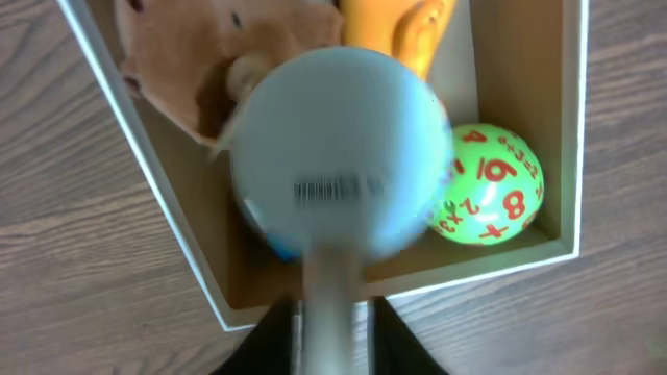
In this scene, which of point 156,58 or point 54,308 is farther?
point 54,308

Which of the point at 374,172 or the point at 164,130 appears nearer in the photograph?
the point at 374,172

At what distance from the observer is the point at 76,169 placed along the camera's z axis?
0.248 m

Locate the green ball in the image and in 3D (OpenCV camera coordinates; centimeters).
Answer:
(488,186), at (7.0, -0.1, 15.3)

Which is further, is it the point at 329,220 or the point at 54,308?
the point at 54,308

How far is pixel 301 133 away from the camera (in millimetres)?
80

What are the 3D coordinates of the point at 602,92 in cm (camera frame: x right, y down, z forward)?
(18.8, -6.8, 23.5)

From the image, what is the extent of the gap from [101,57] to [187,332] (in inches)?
10.36

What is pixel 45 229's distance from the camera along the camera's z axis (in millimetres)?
267

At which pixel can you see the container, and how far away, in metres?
(470, 273), 0.168 metres

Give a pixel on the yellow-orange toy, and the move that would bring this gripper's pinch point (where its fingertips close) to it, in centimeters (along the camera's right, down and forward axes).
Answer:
(401, 25), offset (3.1, -10.8, 5.8)

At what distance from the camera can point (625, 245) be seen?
0.286 m

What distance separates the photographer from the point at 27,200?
0.257 m

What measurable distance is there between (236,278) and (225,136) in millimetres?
98

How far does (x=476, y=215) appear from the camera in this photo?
0.157 meters

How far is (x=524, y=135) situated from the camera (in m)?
0.186

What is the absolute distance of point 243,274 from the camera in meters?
0.214

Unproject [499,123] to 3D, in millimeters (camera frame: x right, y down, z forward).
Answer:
(104, -41, 212)

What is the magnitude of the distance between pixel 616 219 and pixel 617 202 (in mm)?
16

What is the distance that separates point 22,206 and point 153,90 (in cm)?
21.9
